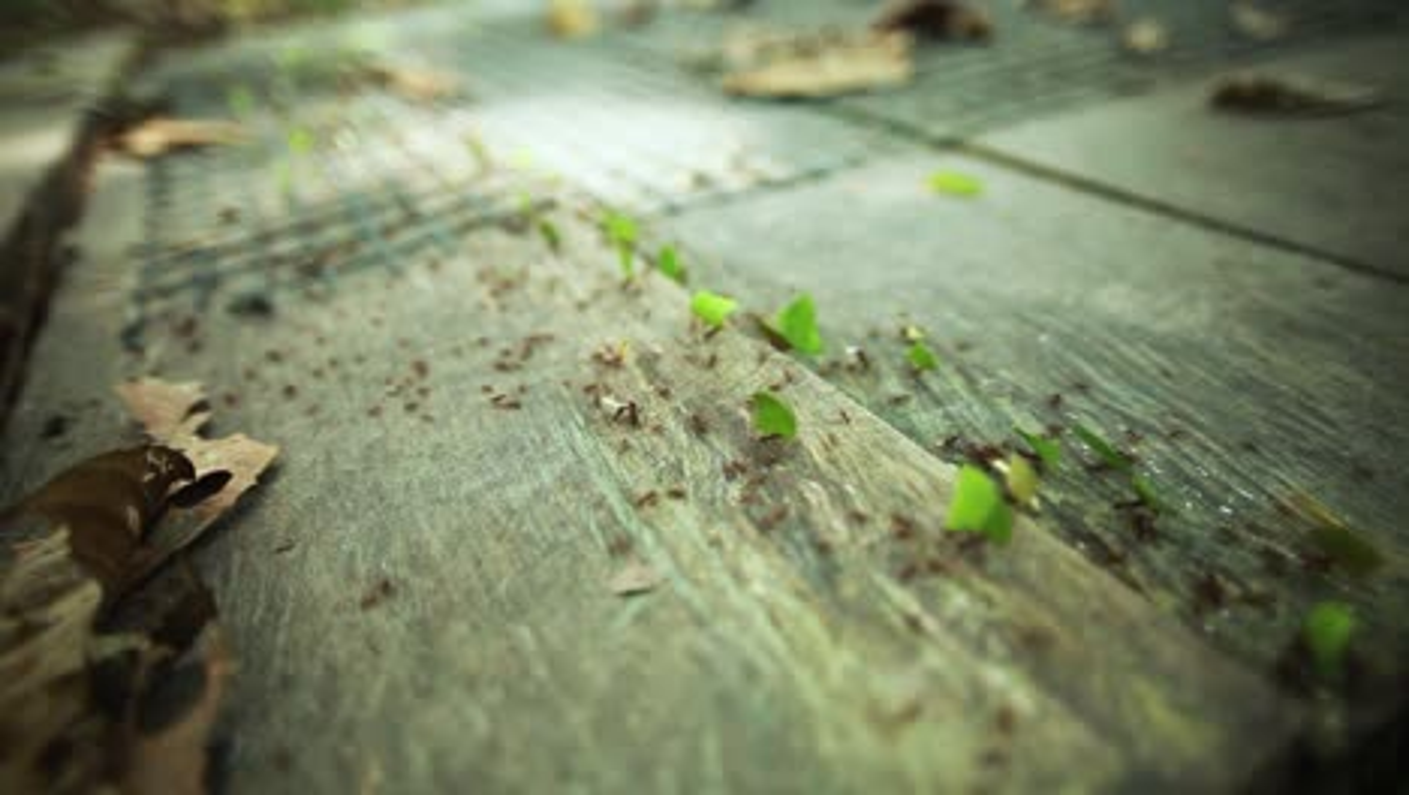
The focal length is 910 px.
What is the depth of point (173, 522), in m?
0.173
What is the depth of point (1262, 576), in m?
0.149
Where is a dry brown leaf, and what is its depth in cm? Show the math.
Location: (203, 453)
Endpoints: (170, 383), (212, 522)
Size in pixels = √((212 - 170)² + (522 - 383)²) = 145 px
Actual size ≈ 3.2 cm
Depth = focal length · actual size / size in pixels = 910 · 3.2 / 145 = 20.1 cm
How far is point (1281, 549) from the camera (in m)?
0.153
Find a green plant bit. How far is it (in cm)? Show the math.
Location: (1338, 537)
Endpoints: (1293, 495), (1374, 570)
Size in pixels = √((1374 - 1293)² + (570 - 495)²) = 110 px
Actual size ≈ 1.8 cm
Depth = focal length · actual size / size in pixels = 910 · 1.8 / 110 = 14.9 cm
